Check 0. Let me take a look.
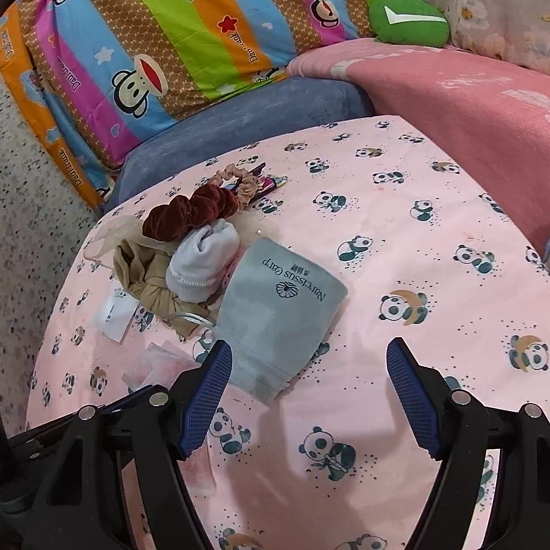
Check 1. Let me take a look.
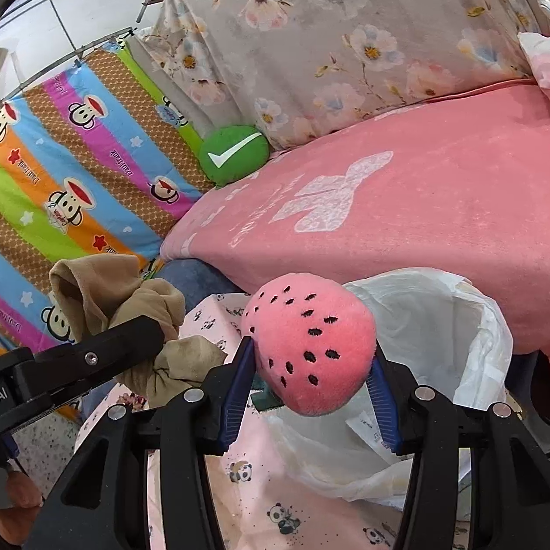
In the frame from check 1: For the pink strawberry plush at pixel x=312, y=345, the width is 5.3 cm.
